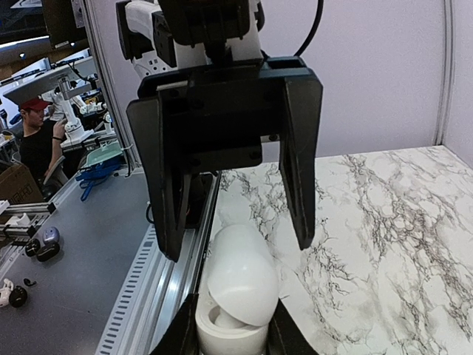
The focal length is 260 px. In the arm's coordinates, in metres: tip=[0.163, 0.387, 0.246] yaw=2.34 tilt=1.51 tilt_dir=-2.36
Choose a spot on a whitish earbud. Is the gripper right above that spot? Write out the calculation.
Whitish earbud: pixel (222, 322)
Where the gripper would land: (232, 305)
Error right in the image ≈ 0.000 m
Error up in the image ≈ -0.019 m
Image right, in the arm's axes = (cos(yaw), sin(yaw)) = (cos(2.34), sin(2.34)) = (-0.696, 0.718)
Image up, in the arm's axes = (-sin(yaw), cos(yaw)) = (-0.718, -0.696)
Move = error right × image right + error up × image up = 0.000 × (-0.696, 0.718) + (-0.019) × (-0.718, -0.696) = (0.014, 0.013) m
Target = tip + move = (0.163, 0.387) + (0.014, 0.013) = (0.177, 0.400) m
Distance to move = √(0.014² + 0.013²) = 0.019 m
Lined up (within 0.02 m)? 0.019 < 0.02, so yes
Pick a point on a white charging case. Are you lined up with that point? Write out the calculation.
White charging case: pixel (230, 339)
Where the gripper would land: (232, 305)
Error right in the image ≈ 0.002 m
Error up in the image ≈ -0.024 m
Image right, in the arm's axes = (cos(yaw), sin(yaw)) = (cos(2.34), sin(2.34)) = (-0.696, 0.718)
Image up, in the arm's axes = (-sin(yaw), cos(yaw)) = (-0.718, -0.696)
Move = error right × image right + error up × image up = 0.002 × (-0.696, 0.718) + (-0.024) × (-0.718, -0.696) = (0.016, 0.018) m
Target = tip + move = (0.163, 0.387) + (0.016, 0.018) = (0.179, 0.405) m
Distance to move = √(0.016² + 0.018²) = 0.024 m
Lined up (within 0.02 m)? 0.024 ≥ 0.02, so no
